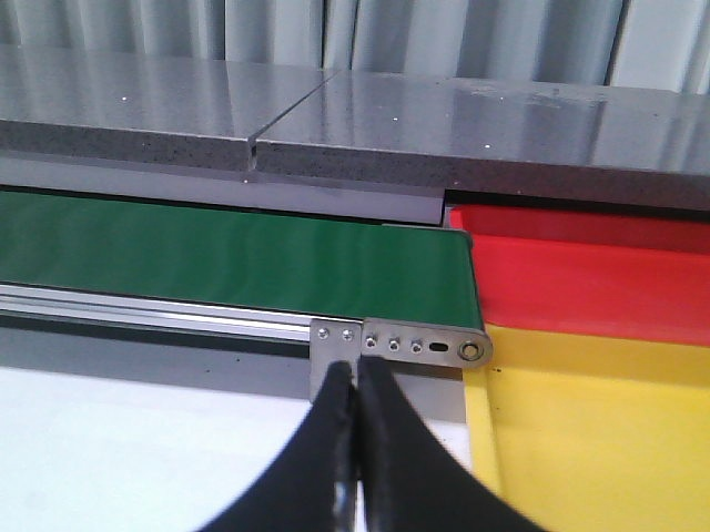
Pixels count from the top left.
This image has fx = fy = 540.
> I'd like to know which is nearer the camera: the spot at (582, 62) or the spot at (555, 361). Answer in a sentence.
The spot at (555, 361) is nearer.
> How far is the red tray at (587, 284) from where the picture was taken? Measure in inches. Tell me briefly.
Somewhere near 21.0 inches.
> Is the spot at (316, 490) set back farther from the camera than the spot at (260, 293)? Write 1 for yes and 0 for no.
0
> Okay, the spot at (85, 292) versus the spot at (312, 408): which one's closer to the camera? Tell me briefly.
Closer: the spot at (312, 408)
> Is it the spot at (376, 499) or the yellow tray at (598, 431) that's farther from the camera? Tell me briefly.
The yellow tray at (598, 431).
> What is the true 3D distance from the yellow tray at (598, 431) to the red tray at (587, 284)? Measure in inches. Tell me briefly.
Estimated: 8.2 inches.
